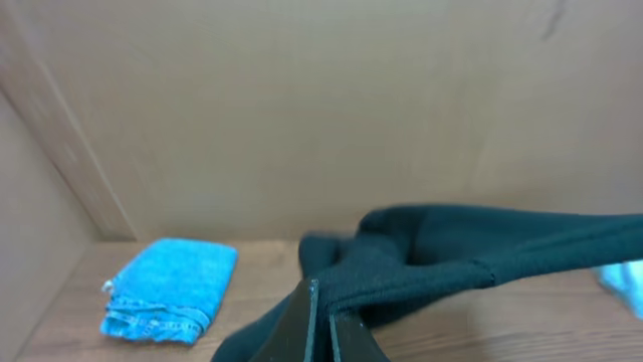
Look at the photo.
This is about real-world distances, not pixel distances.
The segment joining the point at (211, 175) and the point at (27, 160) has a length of 14.0 in.
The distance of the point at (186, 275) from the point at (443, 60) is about 26.5 in.
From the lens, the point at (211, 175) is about 28.0 in away.
